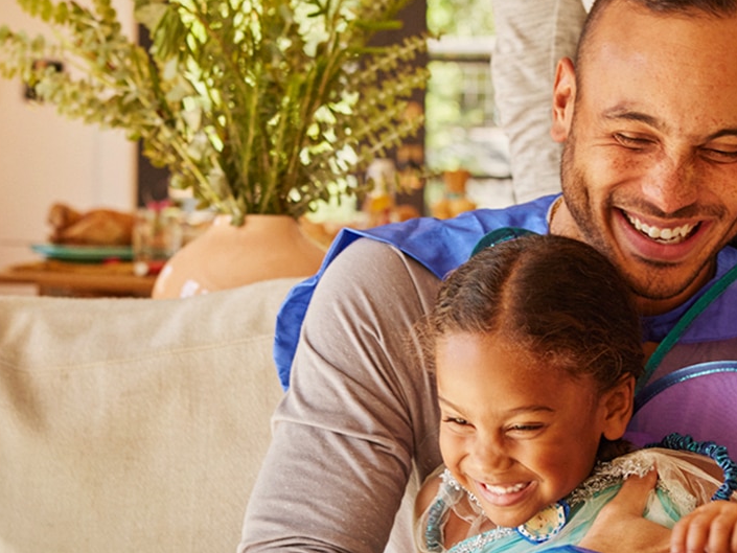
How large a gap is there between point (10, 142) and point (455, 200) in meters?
2.92

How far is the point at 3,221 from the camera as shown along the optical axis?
20.0 feet

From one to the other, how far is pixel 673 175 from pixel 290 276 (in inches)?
28.1

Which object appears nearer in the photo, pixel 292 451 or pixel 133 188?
pixel 292 451

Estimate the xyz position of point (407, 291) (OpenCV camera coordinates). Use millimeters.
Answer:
(30, 12, 1193)

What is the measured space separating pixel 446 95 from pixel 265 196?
4.60 meters

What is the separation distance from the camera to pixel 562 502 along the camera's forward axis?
105 cm

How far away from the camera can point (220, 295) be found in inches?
63.6

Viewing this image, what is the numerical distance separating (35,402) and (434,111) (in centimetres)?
487

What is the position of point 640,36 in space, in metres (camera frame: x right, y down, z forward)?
(0.20, -0.18, 1.13)

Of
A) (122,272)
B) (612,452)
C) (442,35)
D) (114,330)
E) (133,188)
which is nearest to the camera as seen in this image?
(612,452)

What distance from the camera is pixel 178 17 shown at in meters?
1.69

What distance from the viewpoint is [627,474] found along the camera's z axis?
1.04 metres

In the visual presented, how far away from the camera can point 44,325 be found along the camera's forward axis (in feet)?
5.23

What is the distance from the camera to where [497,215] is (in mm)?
1282

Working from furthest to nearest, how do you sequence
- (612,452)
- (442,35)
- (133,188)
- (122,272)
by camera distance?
1. (133,188)
2. (122,272)
3. (442,35)
4. (612,452)

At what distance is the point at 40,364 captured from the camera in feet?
5.08

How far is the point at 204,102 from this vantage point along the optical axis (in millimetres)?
1751

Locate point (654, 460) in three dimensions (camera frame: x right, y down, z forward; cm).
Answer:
(20, 13, 105)

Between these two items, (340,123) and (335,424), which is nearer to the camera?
(335,424)

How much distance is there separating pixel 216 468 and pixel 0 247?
4774 millimetres

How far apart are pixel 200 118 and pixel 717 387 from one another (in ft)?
2.67

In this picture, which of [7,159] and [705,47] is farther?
[7,159]
